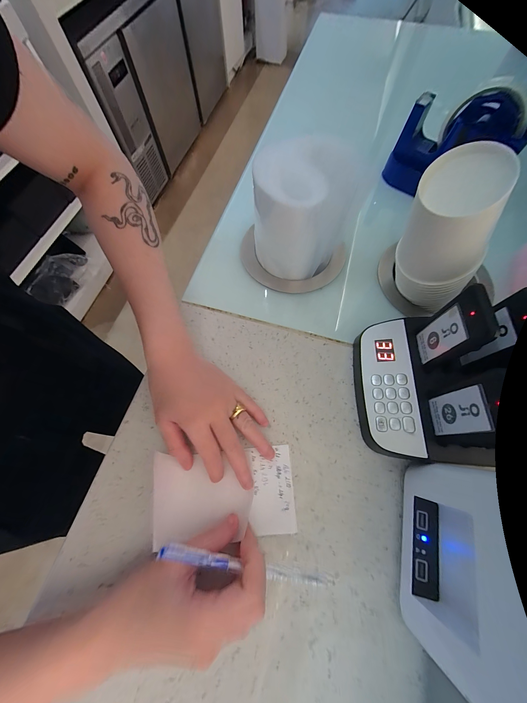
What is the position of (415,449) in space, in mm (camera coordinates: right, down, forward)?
(144, 93, 229)

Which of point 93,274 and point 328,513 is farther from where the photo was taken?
point 93,274

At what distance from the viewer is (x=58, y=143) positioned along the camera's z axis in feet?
0.680

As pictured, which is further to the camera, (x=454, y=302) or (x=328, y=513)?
(x=328, y=513)

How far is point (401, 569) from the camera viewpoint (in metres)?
0.222

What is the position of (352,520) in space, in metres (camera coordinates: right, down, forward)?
(0.088, 0.167, 0.240)

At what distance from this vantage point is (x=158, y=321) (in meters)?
0.254

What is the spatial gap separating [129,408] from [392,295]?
377 mm

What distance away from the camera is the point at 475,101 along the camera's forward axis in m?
0.294

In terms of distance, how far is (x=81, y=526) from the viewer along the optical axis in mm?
237

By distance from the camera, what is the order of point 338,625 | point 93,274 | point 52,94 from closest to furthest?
point 52,94 → point 338,625 → point 93,274

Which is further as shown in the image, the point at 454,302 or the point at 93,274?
the point at 93,274

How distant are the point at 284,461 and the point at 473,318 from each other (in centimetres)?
21.4

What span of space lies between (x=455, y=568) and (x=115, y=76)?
6.365 ft

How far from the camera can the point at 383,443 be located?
0.240 meters

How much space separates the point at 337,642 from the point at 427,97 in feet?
2.062

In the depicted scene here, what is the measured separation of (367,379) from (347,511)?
0.134 m

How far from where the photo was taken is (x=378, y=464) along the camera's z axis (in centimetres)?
25.5

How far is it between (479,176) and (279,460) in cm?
28.2

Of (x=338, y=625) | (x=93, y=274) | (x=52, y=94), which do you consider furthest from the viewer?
(x=93, y=274)

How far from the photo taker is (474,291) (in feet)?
0.640

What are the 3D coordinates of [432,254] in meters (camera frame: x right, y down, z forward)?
(0.151, -0.087, 0.217)

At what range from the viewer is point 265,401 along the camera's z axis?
0.281 meters
